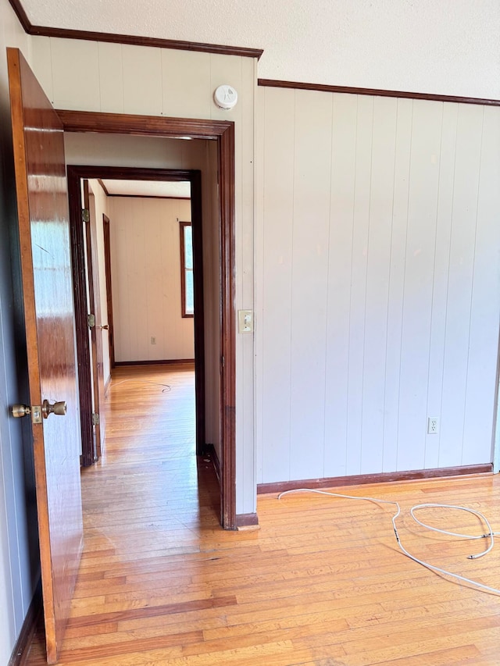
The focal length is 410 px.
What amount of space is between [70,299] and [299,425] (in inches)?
61.4

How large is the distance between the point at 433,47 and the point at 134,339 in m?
5.43

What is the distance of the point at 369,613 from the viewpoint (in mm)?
1731

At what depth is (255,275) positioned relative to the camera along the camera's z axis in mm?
2307

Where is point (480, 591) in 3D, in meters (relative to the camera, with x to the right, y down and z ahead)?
(1.03, 1.16, 1.85)

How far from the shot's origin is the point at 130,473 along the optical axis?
298cm

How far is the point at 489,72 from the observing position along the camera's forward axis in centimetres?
230

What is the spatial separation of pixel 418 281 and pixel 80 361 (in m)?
2.45

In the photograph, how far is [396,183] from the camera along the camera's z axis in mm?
2617

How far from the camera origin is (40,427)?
4.47 ft

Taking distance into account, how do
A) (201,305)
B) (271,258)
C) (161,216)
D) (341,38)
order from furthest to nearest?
(161,216) > (201,305) > (271,258) > (341,38)

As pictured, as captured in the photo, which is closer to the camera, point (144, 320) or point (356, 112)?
point (356, 112)

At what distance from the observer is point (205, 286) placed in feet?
10.5

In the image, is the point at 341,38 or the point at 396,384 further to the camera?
the point at 396,384

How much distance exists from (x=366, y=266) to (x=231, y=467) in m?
1.48

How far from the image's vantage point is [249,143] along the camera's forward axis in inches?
83.3

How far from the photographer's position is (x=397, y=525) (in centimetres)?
236

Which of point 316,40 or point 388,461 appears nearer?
point 316,40

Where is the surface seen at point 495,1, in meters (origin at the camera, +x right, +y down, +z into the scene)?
(1.02, -1.37, 1.71)

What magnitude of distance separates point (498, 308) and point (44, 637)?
3.14 metres

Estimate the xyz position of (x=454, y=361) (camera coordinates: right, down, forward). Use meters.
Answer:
(1.42, 0.20, 2.87)

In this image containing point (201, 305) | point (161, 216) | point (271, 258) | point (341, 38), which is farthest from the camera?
point (161, 216)

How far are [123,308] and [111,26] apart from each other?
484 cm
